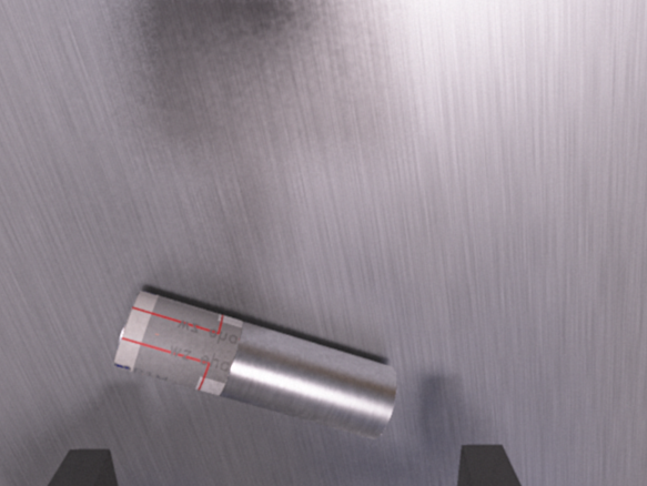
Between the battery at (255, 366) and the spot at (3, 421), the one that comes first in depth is the battery at (255, 366).
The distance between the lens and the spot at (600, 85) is 0.133 meters.
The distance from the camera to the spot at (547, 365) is 0.166 meters.
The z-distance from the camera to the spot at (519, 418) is 0.175 meters.
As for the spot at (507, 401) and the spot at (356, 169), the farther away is the spot at (507, 401).
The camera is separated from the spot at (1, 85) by 0.131 meters.
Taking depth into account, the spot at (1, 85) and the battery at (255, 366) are 0.080 meters apart.
